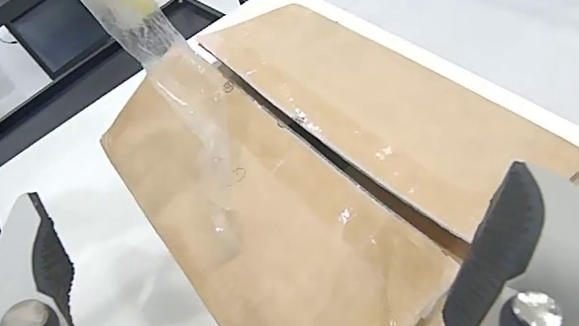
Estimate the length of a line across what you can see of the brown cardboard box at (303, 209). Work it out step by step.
True size ~ 23.6 cm
Edges: (218, 321), (415, 63)
Size in pixels = sqrt((415 - 218)**2 + (321 - 63)**2) = 325 px
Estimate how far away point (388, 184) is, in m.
0.28
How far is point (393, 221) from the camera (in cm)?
26.1
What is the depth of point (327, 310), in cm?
25.1
